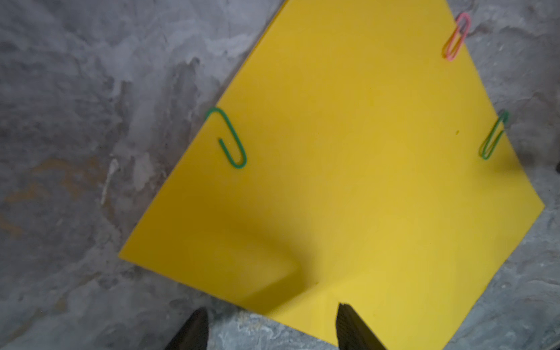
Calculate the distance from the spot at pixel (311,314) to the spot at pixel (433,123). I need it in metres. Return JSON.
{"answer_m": 0.107}

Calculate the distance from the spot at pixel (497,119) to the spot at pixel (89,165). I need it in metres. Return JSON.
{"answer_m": 0.190}

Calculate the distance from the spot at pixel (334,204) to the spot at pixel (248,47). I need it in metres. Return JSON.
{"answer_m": 0.068}

